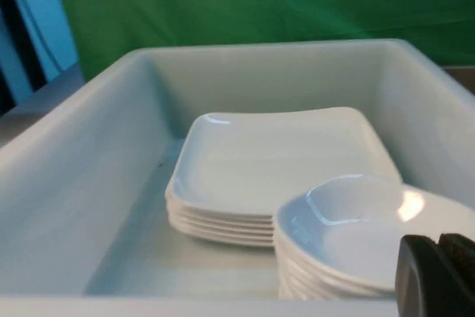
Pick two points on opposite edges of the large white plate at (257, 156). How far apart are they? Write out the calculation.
True span ≈ 23.6 cm
Opposite edges: (175, 167), (389, 158)
Apparent span = √((389 - 175)² + (167 - 158)²) = 214 px
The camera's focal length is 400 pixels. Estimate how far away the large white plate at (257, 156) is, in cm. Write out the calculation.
Depth = focal length · true span / apparent span = 400 · 23.6 / 214 = 44.1 cm
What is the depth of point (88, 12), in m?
0.589
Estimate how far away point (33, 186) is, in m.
0.310
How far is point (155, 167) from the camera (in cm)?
55.0
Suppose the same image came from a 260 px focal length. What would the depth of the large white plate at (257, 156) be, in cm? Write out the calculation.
Depth = focal length · true span / apparent span = 260 · 23.6 / 214 = 28.7 cm
